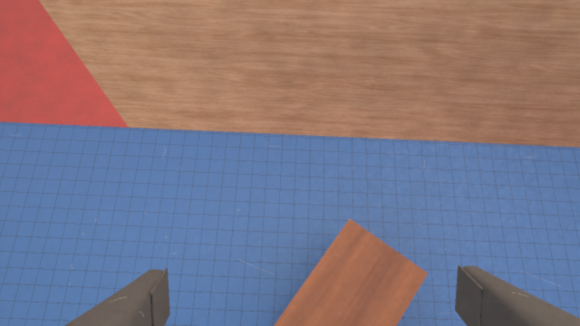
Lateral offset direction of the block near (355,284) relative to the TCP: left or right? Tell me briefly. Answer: Confirmed: right.
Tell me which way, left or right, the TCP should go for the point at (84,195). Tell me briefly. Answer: left
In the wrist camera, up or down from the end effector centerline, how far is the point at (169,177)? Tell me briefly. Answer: Target offset 0.1 in up.
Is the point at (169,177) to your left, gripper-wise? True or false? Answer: true
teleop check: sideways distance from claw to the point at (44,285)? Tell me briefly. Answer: Around 6.3 in left.
